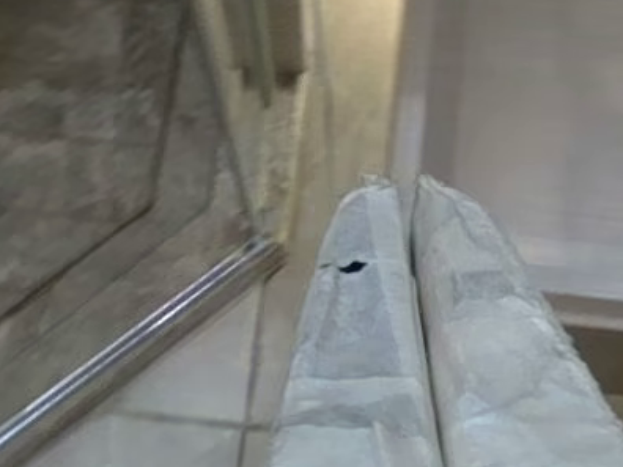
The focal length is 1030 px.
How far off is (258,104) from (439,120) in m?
0.237

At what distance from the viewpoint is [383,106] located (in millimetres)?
1053

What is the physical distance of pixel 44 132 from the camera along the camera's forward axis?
1.017 meters

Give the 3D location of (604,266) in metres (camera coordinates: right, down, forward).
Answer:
(0.213, 0.025, 0.736)

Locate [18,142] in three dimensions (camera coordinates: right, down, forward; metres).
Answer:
(-0.294, -0.090, 1.012)

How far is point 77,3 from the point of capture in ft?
3.481

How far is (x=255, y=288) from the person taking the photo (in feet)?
3.263

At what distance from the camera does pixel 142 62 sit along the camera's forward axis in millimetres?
1046

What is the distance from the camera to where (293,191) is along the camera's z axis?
1.003 m

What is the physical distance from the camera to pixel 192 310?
953 mm

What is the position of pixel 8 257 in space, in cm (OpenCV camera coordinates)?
(-29.3, 2.4, 97.4)

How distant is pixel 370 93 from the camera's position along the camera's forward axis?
1052mm

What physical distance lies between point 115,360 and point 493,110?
41.7cm

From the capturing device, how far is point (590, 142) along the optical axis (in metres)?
0.760
